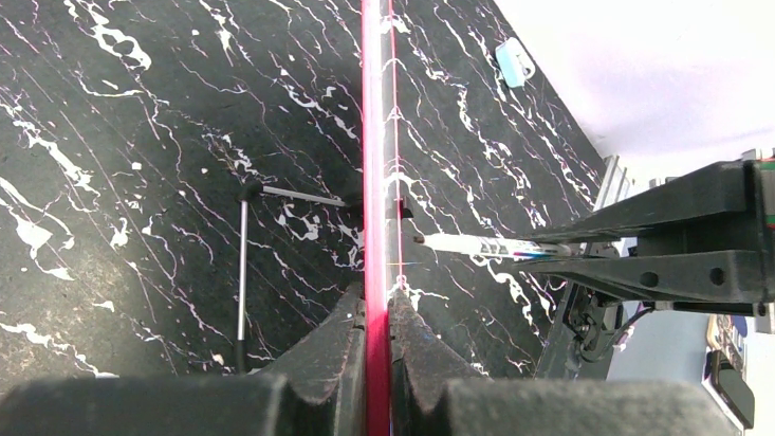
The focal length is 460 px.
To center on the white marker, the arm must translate right.
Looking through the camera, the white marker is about 25 cm away.
